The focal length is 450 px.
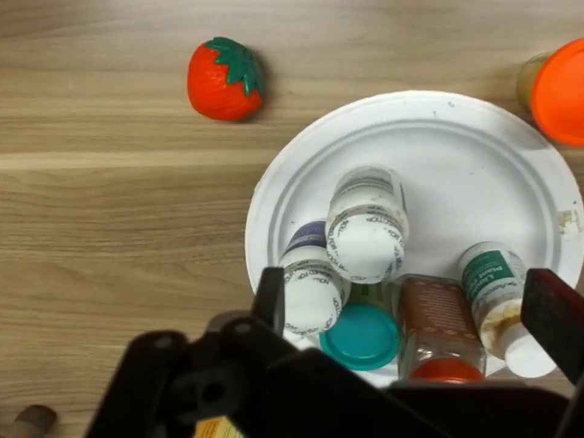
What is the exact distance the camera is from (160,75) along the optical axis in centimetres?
29.5

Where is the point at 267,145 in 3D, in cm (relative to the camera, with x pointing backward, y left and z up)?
(-29.9, 1.6, 4.9)

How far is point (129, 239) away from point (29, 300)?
0.113 m

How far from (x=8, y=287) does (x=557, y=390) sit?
1.455 ft

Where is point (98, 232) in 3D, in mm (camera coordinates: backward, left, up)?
(-346, 144, -10)

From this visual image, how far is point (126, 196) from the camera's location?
331 millimetres

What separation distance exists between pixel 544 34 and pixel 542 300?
180 mm

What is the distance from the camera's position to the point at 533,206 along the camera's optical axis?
26.8cm

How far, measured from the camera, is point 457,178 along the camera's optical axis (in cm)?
28.1

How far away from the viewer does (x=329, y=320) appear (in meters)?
0.239

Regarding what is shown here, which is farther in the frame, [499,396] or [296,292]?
[296,292]

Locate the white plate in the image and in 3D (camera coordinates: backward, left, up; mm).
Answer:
(471, 183), at (-280, -116, 23)

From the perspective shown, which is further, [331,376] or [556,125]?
[556,125]

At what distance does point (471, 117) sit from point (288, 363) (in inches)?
8.06

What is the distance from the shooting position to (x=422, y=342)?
0.240 m

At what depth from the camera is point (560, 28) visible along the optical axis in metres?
0.243

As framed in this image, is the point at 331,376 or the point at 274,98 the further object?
the point at 274,98

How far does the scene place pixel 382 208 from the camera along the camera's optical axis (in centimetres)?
22.2
